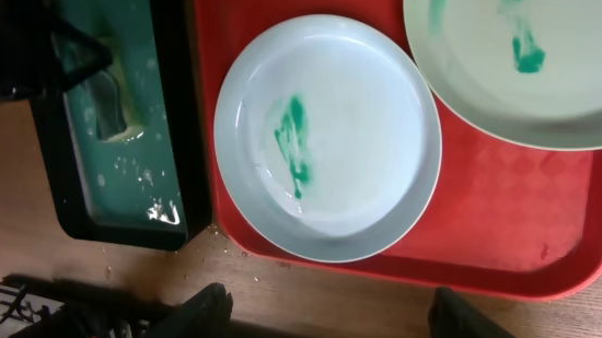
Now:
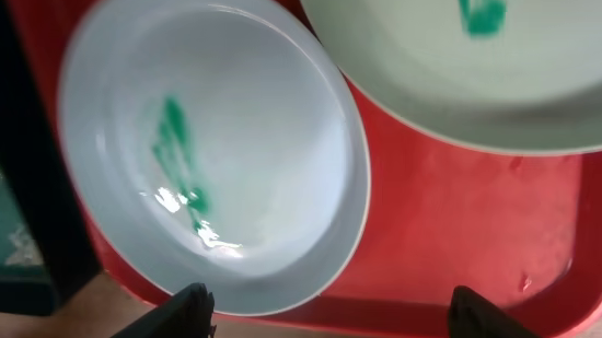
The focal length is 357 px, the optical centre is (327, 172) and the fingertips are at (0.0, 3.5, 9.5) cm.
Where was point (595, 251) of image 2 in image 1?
[598, 230]
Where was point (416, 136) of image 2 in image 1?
[476, 136]
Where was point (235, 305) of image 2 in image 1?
[315, 254]
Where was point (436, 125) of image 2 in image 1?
[491, 128]
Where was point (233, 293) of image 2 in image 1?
[316, 247]
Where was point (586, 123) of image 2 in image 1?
[595, 134]
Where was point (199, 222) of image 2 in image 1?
[300, 191]
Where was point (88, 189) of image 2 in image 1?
[222, 159]
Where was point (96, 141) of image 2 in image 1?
[234, 125]
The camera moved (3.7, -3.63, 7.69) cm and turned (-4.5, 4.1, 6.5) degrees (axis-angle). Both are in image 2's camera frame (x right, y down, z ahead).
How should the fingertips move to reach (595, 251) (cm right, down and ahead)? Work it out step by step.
Same point in image 1: (598, 230)
Lens distortion: small
Corrected for the turn = (598, 230) rotated by (4.5, -4.1, -6.5) degrees = (561, 172)
Disparity in y = 172 - 251 = -79 px
Pixels from centre = 172 - 172 = 0 px
Depth = (focal length * move down - pixels from centre * move ahead) / disparity = (357 * (-3.63) - 0 * 7.69) / (-79) = (-1295.91 - 0) / (-79) = -1295.91 / (-79) = 16.4 cm
Right of the camera ~ 12.5 cm
Down from the camera ~ 3.7 cm
Offset = (right, down, depth) - fingertips = (12.5, 3.7, 16.4) - (0.0, 3.5, 9.5) = (12.5, 0.2, 6.9) cm
Would the fingertips close on that exact spot? no
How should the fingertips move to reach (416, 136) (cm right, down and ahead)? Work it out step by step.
Same point in image 1: (476, 136)
Lens distortion: small
Corrected for the turn = (476, 136) rotated by (4.5, -4.1, -6.5) degrees = (442, 94)
Disparity in y = 94 - 136 = -42 px
Pixels from centre = 94 - 172 = -78 px
Depth = (focal length * move down - pixels from centre * move ahead) / disparity = (357 * (-3.63) - (-78) * 7.69) / (-42) = (-1295.91 - (-599.82)) / (-42) = -696.09 / (-42) = 16.6 cm
Right of the camera = (x - centre x) * depth / focal length = (416 - 327) * 16.6 / 357 = 4.1 cm
Down from the camera = (y - centre y) * depth / focal length = (136 - 172) * 16.6 / 357 = -1.7 cm
Offset = (right, down, depth) - fingertips = (4.1, -1.7, 16.6) - (0.0, 3.5, 9.5) = (4.1, -5.2, 7.1) cm
Would the fingertips close on that exact spot? no
